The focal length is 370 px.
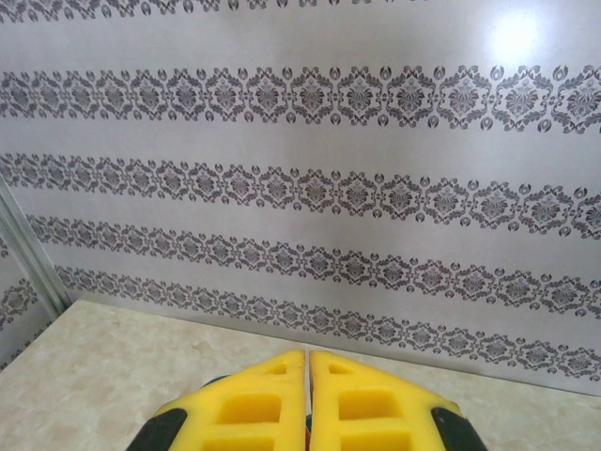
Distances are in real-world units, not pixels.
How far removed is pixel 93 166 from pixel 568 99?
0.68 metres

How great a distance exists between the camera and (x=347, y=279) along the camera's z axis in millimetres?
612

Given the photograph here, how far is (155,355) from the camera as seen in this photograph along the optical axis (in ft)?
2.38

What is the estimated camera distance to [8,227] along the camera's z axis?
73.9 cm

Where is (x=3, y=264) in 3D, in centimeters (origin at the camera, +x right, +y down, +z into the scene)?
(-61.0, 7.2, 74.9)

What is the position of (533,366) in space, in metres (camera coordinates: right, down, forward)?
(0.385, 0.227, 0.604)

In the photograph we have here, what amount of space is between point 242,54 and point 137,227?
38.6 centimetres

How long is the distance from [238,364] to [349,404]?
674 mm

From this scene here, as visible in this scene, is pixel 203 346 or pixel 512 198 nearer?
pixel 512 198

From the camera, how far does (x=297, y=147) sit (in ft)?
1.67

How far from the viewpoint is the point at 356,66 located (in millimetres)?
429

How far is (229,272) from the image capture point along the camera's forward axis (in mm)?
681

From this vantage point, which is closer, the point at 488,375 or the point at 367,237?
the point at 367,237

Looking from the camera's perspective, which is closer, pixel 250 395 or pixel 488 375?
pixel 250 395

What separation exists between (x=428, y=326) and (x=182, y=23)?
57.8 centimetres

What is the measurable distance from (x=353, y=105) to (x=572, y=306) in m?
0.42

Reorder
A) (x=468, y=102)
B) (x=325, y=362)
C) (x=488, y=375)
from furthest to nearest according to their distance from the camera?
(x=488, y=375) > (x=468, y=102) > (x=325, y=362)

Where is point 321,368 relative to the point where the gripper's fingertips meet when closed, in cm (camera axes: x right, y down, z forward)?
(0.4, -0.5, -1.3)

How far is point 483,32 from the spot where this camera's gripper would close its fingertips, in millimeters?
416

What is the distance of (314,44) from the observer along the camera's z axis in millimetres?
429

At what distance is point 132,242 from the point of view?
0.71 meters

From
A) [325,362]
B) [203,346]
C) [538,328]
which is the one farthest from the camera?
[203,346]

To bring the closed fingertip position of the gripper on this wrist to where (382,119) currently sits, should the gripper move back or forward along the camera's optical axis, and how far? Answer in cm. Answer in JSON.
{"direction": "forward", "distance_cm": 36.2}

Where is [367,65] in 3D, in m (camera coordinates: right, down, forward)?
(0.077, -0.190, 0.426)

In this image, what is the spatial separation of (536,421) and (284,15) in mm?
688

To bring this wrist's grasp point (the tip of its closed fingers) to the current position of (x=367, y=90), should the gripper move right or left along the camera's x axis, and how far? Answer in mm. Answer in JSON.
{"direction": "right", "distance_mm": 79}

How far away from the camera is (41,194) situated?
697mm
